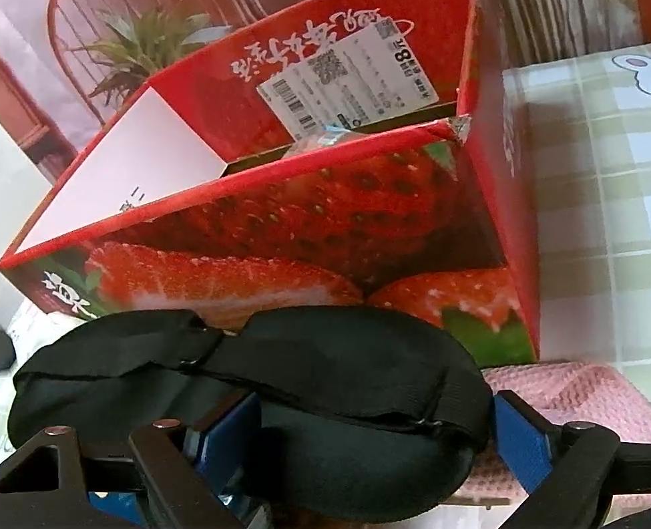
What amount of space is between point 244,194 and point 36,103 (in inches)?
35.02

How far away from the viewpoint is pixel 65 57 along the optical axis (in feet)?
2.298

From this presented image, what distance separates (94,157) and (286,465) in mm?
323

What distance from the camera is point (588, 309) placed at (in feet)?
0.691

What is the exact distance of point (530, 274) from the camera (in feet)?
0.675

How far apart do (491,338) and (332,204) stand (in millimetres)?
89

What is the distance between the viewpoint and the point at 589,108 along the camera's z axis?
308 millimetres

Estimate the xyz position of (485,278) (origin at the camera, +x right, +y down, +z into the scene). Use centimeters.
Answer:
(5.6, 0.5, 16.9)

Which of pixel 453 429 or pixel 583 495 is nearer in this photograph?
pixel 583 495

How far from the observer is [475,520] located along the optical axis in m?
0.168

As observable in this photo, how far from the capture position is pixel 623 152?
10.39 inches

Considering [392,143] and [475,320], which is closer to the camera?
[392,143]

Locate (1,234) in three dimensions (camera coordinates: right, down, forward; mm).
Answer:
(-836, -83, 1084)

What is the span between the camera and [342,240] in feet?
0.568

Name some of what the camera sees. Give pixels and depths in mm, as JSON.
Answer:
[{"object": "pink knitted cloth", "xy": [584, 384], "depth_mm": 173}, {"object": "black eye mask", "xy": [330, 371], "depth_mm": 142}, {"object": "red strawberry box", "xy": [330, 217], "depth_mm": 166}]

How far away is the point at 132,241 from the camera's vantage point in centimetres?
20.9

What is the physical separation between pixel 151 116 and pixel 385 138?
13.65 inches

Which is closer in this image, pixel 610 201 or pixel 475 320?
pixel 475 320
